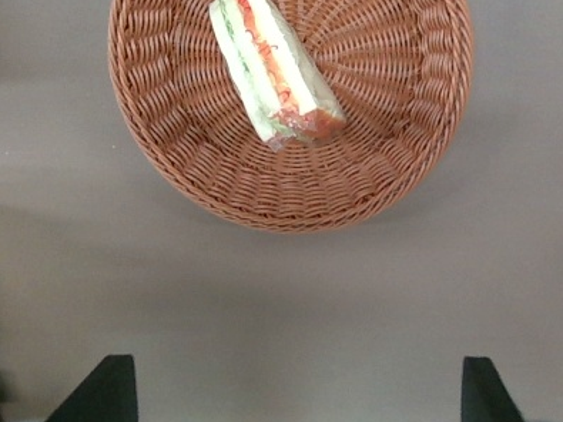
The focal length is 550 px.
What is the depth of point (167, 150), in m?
0.48
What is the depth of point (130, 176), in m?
0.53
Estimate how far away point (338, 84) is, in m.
0.48
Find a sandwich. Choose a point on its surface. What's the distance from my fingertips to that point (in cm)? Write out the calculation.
Where the fingertips would meet: pixel (303, 364), depth ≈ 16.3 cm
Sandwich: pixel (288, 100), depth ≈ 38.3 cm
Ahead = object depth - fingertip depth = 38.3 - 16.3 = 22.0 cm
Right of the fingertips ≈ -2.7 cm
Down from the fingertips ≈ -11.2 cm
Total distance = sqrt(ahead^2 + right^2 + down^2) = sqrt(22.0^2 + (-2.7)^2 + (-11.2)^2) = 24.8 cm
